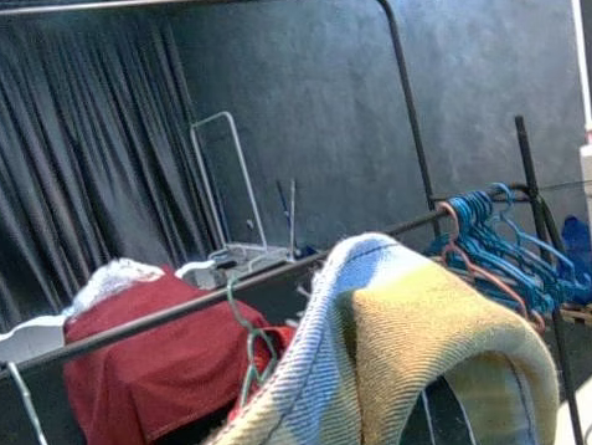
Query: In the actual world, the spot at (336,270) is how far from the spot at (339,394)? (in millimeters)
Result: roughly 22 mm
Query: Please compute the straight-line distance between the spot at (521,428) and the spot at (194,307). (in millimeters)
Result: roughly 613 mm
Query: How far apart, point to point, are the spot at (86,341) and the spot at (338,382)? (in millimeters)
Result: roughly 684 mm
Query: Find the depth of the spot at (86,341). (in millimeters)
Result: roughly 678 mm
